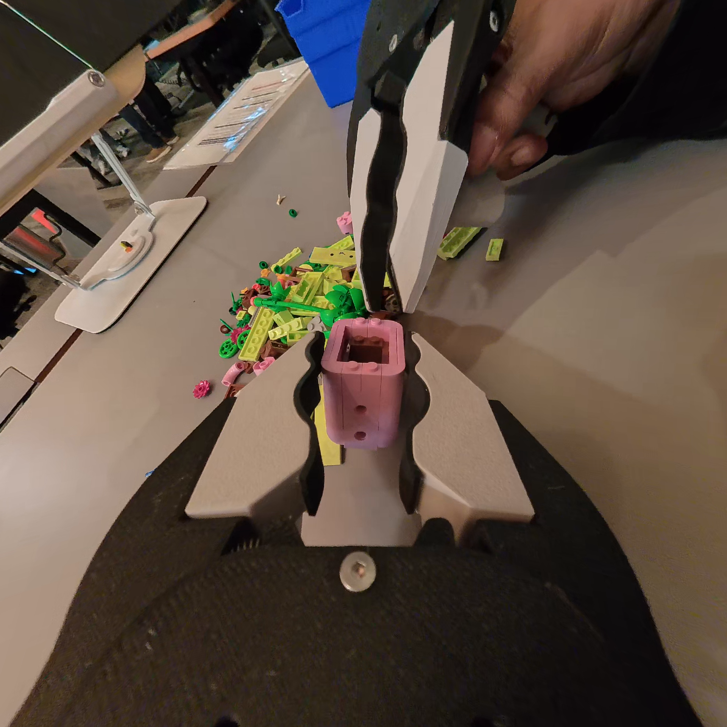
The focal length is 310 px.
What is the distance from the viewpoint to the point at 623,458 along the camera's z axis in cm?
12.8

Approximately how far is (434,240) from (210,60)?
2841mm

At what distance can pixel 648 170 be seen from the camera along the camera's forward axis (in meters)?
0.188

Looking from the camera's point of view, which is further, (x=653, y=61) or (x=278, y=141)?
(x=278, y=141)

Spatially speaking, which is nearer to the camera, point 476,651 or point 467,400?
point 476,651

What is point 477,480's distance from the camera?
0.069 m

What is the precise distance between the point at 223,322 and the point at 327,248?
10.5 cm

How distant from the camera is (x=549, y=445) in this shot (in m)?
0.140

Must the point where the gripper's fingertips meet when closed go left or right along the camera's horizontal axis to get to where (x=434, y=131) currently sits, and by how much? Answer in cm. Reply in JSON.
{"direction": "right", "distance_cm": 2.6}

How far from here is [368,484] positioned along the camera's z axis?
0.162 meters

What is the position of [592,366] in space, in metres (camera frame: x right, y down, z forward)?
(0.112, 0.001, 0.149)

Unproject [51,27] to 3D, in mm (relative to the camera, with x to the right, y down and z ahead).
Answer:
(-269, -290, 263)

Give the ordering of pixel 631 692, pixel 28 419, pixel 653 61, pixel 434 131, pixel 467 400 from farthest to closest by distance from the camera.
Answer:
pixel 28 419 > pixel 653 61 > pixel 434 131 > pixel 467 400 > pixel 631 692

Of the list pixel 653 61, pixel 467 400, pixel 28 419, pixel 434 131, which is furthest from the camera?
pixel 28 419

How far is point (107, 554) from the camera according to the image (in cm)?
5.6

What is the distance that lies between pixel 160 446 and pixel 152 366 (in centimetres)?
8.9

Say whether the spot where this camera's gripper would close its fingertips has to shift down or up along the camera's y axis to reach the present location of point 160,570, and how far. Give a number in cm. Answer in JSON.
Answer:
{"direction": "down", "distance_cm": 5.1}

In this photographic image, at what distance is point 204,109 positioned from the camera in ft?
11.085

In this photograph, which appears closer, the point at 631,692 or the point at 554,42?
the point at 631,692

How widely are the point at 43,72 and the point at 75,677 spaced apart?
0.438 metres

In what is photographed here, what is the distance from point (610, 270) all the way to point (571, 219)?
46 mm

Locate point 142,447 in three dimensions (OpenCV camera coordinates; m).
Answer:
(-0.172, 0.065, 0.237)

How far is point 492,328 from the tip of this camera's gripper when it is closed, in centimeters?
7.9

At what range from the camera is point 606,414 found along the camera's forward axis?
0.138 meters

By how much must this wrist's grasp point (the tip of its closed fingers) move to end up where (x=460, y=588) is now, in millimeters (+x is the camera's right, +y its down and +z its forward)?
(15, 50, -104)

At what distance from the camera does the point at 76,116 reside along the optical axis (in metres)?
0.271

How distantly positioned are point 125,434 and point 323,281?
0.680 feet
